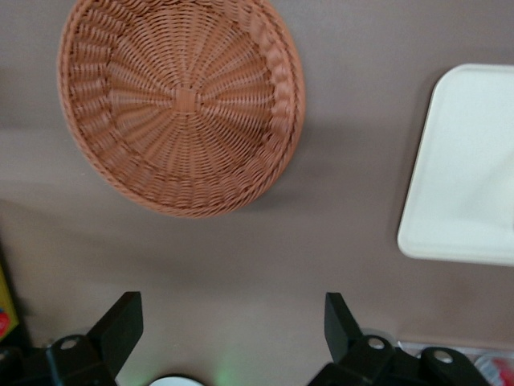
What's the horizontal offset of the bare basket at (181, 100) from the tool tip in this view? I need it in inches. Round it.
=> 3 inches to the left
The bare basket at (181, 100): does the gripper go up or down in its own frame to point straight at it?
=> up
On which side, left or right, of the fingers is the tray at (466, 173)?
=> right
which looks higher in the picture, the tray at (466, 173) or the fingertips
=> the tray at (466, 173)
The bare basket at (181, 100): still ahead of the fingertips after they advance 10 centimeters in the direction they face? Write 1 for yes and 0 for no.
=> 1
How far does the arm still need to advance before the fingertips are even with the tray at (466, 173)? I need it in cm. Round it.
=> 26 centimeters
